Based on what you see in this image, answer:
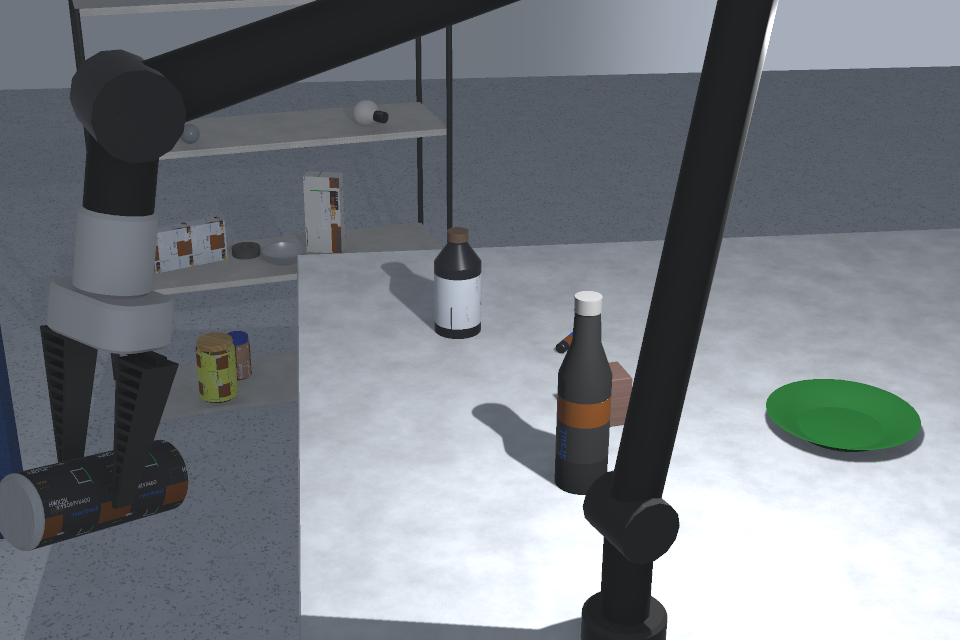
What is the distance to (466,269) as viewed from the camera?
1.821 metres

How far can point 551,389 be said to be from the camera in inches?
67.76

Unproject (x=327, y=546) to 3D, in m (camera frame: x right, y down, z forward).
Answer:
(-0.161, 0.239, 1.387)

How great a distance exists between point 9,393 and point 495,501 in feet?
4.531

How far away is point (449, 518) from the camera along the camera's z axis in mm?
1437

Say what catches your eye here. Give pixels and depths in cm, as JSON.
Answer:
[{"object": "can", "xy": [85, 496], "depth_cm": 89.5}]

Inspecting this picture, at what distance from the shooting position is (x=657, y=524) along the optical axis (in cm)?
116.1

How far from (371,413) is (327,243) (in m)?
1.461

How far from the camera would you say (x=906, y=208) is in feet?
14.353

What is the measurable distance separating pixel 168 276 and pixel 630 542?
1.995m

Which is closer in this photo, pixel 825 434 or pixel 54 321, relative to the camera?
pixel 54 321

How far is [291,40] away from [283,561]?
175.8 cm

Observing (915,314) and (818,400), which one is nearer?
(818,400)

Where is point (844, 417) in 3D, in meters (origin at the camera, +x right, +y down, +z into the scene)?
(0.457, 0.122, 1.647)

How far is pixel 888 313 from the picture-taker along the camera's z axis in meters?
1.954

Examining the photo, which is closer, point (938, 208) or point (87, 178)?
point (87, 178)

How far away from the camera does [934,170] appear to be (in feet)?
15.611

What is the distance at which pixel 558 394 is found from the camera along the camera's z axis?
1.458 m
